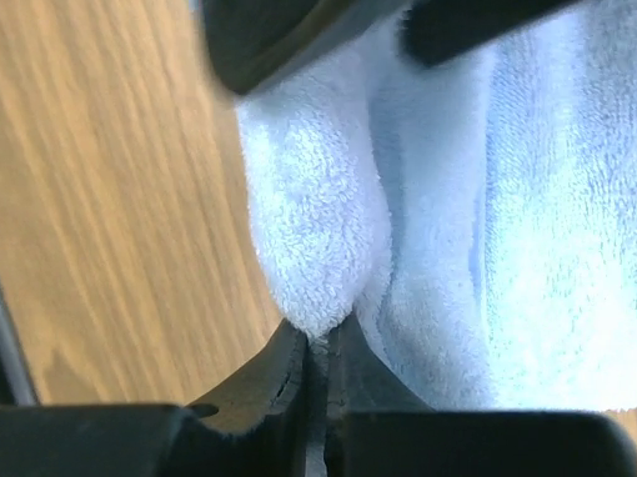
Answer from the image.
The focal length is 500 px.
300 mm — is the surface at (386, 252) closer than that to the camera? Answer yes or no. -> yes
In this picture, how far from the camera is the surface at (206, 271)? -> About 17.8 cm.
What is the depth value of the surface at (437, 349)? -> The depth is 14.5 cm.
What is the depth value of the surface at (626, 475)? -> The camera is 3.0 cm from the surface at (626, 475).
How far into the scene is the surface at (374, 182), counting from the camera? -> Roughly 12.4 cm from the viewpoint.
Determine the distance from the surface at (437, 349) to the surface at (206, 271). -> Around 8.5 cm, point to point.
